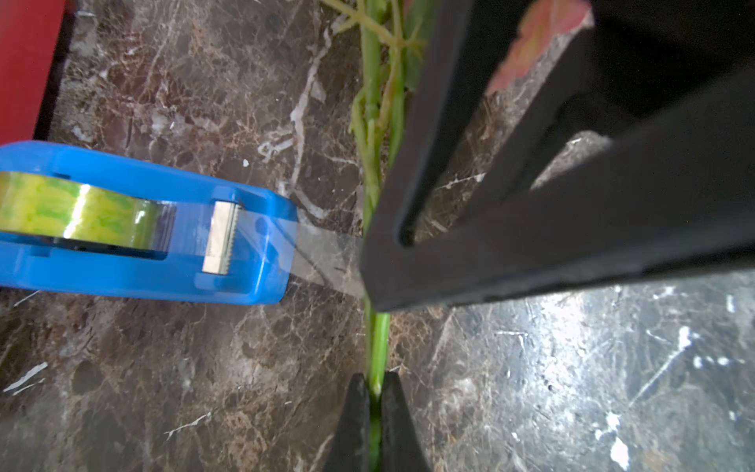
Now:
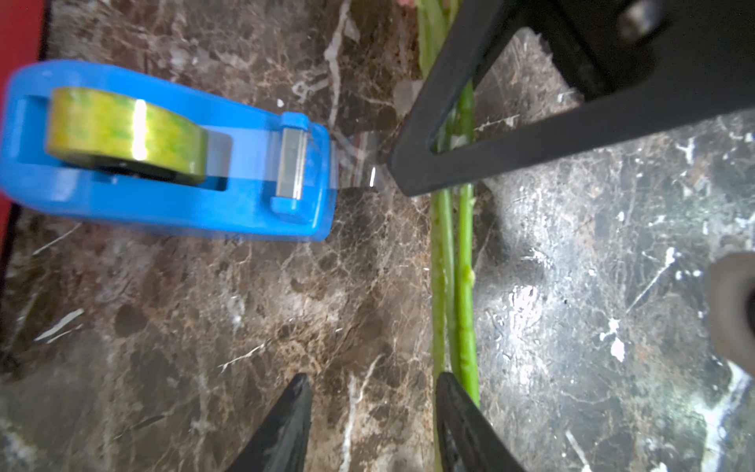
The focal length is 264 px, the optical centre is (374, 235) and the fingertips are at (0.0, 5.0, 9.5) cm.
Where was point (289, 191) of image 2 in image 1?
[215, 266]
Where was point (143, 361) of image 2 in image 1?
[94, 421]
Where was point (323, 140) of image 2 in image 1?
[270, 205]
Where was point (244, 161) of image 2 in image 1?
[184, 231]
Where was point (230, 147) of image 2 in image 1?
[173, 217]
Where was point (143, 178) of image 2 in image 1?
[82, 250]
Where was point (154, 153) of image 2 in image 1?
[80, 229]
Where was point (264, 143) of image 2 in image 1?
[202, 214]
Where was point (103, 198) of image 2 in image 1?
[42, 271]
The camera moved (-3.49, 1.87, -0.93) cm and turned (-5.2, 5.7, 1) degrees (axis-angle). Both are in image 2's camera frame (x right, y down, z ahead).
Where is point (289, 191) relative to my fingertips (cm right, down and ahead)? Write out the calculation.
In image 1: (215, 266)
Lens distortion: small
With the camera's turn undone = (215, 266) rotated by (5.2, -5.7, -1) degrees = (179, 246)
Shift in x = 179 - 289 = -110 px
Pixels from centre = 179 - 374 = -195 px
Depth = (focal length * move right - pixels from centre * move ahead) / shift = (264 * (-3.49) - (-195) * (-0.93)) / (-110) = (-921.36 - 181.35) / (-110) = -1102.71 / (-110) = 10.0 cm
Right of the camera: about -3.2 cm
Down from the camera: about -1.5 cm
Offset = (right, down, depth) - fingertips = (-3.2, -1.5, 10.0) - (0.0, 5.0, 9.5) = (-3.2, -6.5, 0.5) cm
Between the fingers? no
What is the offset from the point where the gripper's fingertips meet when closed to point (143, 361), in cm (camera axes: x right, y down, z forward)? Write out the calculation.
In image 1: (94, 421)
Lens distortion: small
With the camera's turn undone = (94, 421) rotated by (5.2, -5.7, -1) degrees = (56, 411)
Shift in x = 56 - 143 = -87 px
Pixels from centre = 56 - 374 = -318 px
Depth = (focal length * move right - pixels from centre * move ahead) / shift = (264 * (-3.49) - (-318) * (-0.93)) / (-87) = (-921.36 - 295.74) / (-87) = -1217.1 / (-87) = 14.0 cm
Right of the camera: about -12.3 cm
Down from the camera: about 6.3 cm
Offset = (right, down, depth) - fingertips = (-12.3, 6.3, 14.0) - (0.0, 5.0, 9.5) = (-12.3, 1.3, 4.5) cm
Between the fingers? no
